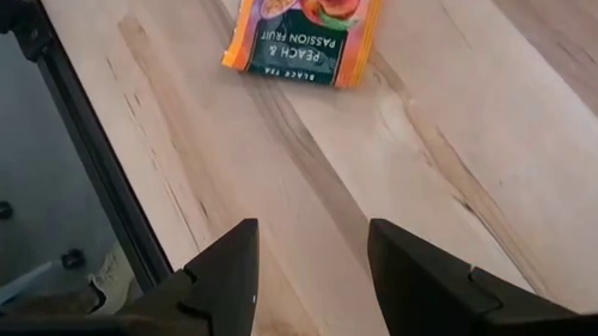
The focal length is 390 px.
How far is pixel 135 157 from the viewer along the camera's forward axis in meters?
0.200

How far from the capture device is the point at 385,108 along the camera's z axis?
0.161 meters

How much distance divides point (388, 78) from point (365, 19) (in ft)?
0.087

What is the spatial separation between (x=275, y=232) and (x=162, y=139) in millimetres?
77

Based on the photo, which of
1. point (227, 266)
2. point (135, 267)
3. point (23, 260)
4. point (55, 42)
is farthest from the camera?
point (23, 260)

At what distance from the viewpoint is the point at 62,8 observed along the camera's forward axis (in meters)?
0.225

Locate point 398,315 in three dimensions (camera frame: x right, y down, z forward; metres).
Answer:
(0.022, 0.032, 0.086)

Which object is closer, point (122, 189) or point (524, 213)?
point (524, 213)

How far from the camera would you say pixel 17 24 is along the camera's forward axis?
22.3cm

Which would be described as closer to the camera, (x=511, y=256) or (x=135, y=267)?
(x=511, y=256)

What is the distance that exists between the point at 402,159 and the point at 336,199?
0.031 m

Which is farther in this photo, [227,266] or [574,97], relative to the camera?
[574,97]

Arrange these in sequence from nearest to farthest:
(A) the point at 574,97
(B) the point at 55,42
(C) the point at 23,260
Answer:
(A) the point at 574,97 → (B) the point at 55,42 → (C) the point at 23,260

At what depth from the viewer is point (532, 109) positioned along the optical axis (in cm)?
14.4

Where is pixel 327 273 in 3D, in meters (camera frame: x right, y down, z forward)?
(0.012, 0.044, 0.164)

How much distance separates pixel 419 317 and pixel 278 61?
0.127 metres

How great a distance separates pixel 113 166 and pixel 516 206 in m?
0.189

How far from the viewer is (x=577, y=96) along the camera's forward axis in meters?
0.140

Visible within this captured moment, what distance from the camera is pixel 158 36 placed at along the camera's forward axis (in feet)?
0.657

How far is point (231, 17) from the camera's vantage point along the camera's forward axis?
0.187m

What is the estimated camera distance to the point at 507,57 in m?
0.148

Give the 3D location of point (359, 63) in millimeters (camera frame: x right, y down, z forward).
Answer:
(25, -43, 162)

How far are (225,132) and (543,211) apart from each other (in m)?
0.134
